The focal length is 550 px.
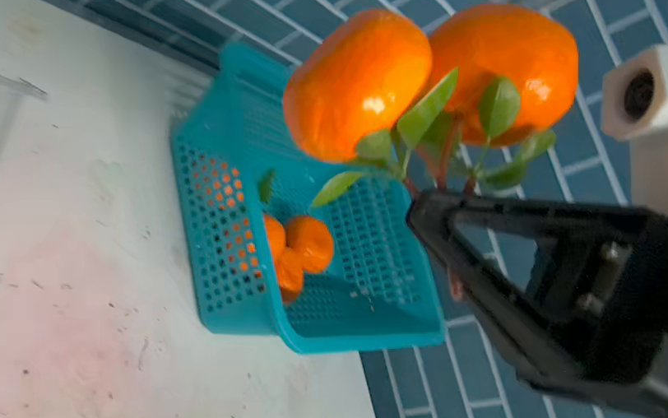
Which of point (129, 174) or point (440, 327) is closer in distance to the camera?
point (129, 174)

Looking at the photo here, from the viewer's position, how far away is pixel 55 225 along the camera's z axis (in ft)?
1.247

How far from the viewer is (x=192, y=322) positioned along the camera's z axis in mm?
489

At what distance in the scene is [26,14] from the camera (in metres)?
0.417

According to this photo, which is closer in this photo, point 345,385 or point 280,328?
point 280,328

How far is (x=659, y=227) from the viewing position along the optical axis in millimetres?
236

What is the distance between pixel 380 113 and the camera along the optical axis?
0.249m

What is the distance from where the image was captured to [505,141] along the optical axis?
27.4cm

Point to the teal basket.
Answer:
[359,337]

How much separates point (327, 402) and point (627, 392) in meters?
0.485

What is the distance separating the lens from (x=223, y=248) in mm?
490

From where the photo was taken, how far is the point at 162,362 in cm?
44.0

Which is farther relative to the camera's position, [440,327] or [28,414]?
[440,327]

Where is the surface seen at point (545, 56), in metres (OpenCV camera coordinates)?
(0.079, -0.057, 0.264)

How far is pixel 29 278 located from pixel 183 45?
368mm

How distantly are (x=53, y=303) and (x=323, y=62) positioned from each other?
25.2cm

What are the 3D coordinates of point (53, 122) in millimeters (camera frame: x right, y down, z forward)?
(-226, -67, 409)

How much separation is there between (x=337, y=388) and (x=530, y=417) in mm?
220
